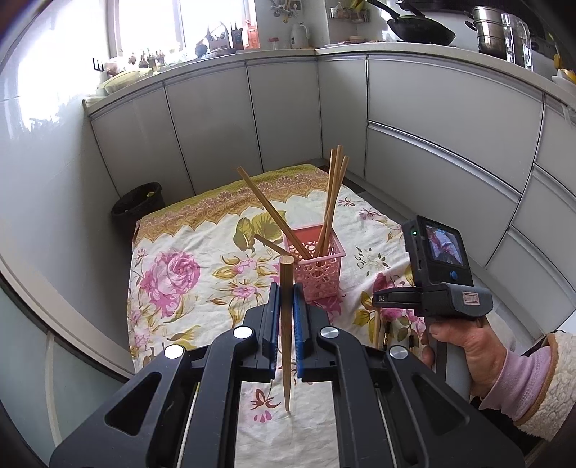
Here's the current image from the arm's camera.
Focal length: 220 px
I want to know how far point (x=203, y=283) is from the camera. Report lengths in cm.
Around 40.1 centimetres
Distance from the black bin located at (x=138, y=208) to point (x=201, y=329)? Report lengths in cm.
Around 64.2 centimetres
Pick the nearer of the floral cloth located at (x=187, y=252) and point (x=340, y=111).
The floral cloth located at (x=187, y=252)
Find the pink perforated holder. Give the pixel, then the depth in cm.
(x=317, y=268), 30.6 centimetres
